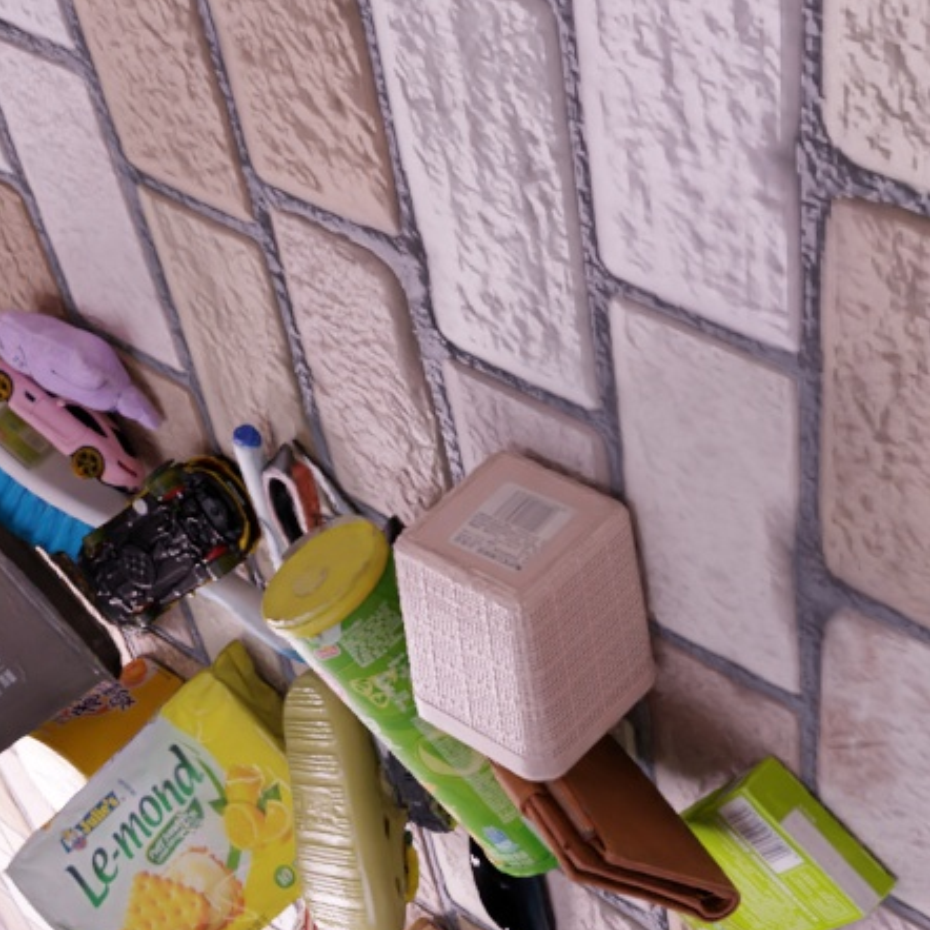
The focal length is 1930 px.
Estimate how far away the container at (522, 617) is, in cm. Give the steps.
Edges: (522, 456), (522, 778)
True size across the line of sight ≈ 14.5 cm
Size in pixels = 778 - 456 = 322 px
Depth = focal length × true size / size in pixels = 1930 × 14.5 / 322 = 86.9 cm
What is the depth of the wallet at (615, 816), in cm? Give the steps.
Edges: (493, 765), (736, 907)
True size across the line of sight ≈ 13.4 cm
Size in pixels = √((736 - 493)² + (907 - 765)²) = 281 px
Depth = focal length × true size / size in pixels = 1930 × 13.4 / 281 = 92.0 cm
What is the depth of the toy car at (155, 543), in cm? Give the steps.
Edges: (83, 594), (243, 483)
True size across the line of sight ≈ 11.4 cm
Size in pixels = √((243 - 83)² + (594 - 483)²) = 195 px
Depth = focal length × true size / size in pixels = 1930 × 11.4 / 195 = 112.8 cm
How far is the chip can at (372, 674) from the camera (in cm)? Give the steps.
Edges: (337, 517), (522, 876)
True size across the line of sight ≈ 20.6 cm
Size in pixels = √((522 - 337)² + (876 - 517)²) = 404 px
Depth = focal length × true size / size in pixels = 1930 × 20.6 / 404 = 98.4 cm
